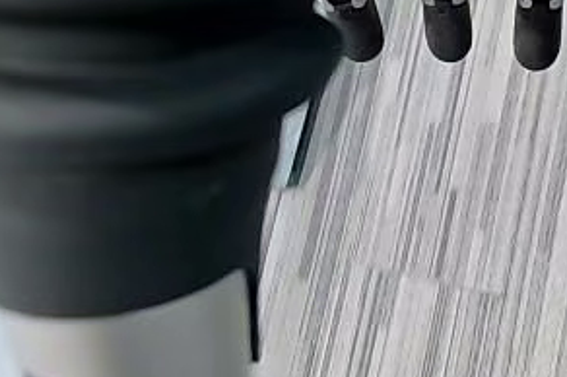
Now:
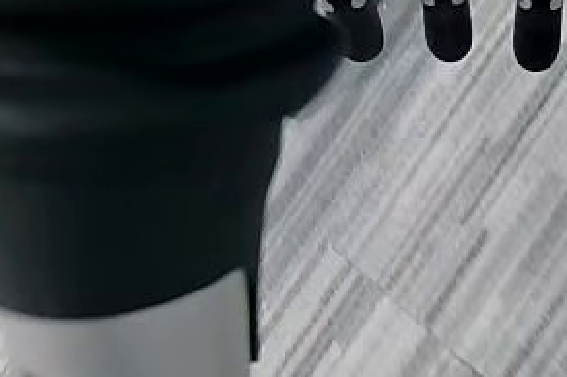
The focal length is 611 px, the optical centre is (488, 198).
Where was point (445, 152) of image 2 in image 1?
[407, 148]
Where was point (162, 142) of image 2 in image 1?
on the gripper
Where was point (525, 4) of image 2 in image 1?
on the gripper
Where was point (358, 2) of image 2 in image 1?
on the gripper
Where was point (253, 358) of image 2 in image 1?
on the gripper
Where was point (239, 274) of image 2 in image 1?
on the gripper
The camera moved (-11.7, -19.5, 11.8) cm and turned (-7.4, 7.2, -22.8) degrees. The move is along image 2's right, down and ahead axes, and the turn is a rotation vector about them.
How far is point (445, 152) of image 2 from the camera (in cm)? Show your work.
Same point in image 1: (407, 148)
Lens distortion: small
Without the rotation = (407, 148) rotated by (7.4, -7.2, 22.8) degrees = (370, 23)
Disparity in y = 23 − 152 = -129 px
Pixels from centre = 23 − 198 = -175 px
Depth = (focal length × move down − pixels from centre × move ahead) / disparity = (611 × (-19.5) − (-175) × 11.8) / (-129) = (-11914.5 − (-2065)) / (-129) = -9849.5 / (-129) = 76.4 cm
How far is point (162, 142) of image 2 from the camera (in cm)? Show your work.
Same point in image 1: it moves with the camera, so can't triangulate
Depth by eye ≈ 5.5 cm
